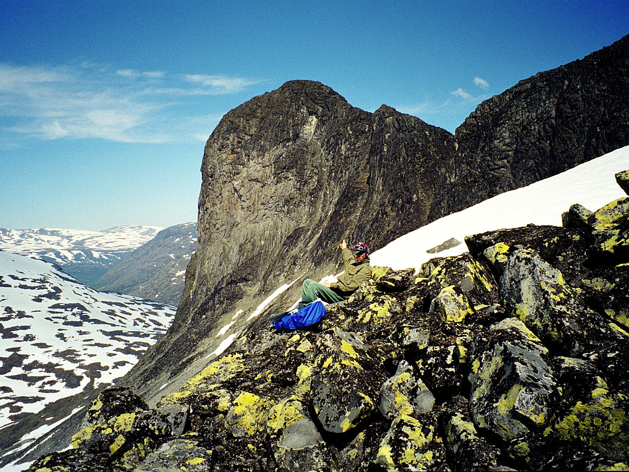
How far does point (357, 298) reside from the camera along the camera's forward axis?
1271 cm

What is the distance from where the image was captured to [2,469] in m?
64.3

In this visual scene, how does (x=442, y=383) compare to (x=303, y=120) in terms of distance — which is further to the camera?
(x=303, y=120)

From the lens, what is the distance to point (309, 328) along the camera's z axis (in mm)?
12218

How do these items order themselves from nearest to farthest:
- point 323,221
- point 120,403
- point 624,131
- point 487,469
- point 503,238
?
point 487,469 < point 120,403 < point 503,238 < point 624,131 < point 323,221

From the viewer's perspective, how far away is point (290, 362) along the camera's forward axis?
9.50 metres

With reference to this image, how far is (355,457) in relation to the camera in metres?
6.24

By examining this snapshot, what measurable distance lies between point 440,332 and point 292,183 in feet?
178

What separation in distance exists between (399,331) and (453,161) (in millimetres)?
32081

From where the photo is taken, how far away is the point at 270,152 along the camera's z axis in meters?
63.3

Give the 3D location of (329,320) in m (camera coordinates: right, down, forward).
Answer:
(0.53, 3.11, 12.23)

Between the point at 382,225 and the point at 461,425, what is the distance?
122 ft

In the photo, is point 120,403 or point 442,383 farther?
point 120,403

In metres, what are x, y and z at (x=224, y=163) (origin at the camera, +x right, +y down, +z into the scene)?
(-18.78, -15.11, 68.63)

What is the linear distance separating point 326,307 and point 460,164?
28.0 meters

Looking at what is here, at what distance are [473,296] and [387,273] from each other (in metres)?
4.71

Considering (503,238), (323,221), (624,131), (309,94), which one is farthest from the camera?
(309,94)

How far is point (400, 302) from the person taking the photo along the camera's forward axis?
419 inches

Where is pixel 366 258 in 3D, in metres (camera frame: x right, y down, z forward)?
(2.34, 0.99, 14.93)

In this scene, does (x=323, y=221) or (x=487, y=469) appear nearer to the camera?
(x=487, y=469)

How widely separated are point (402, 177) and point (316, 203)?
19.0 metres

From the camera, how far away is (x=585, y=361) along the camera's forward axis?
16.4 ft

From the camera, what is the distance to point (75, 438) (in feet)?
24.1
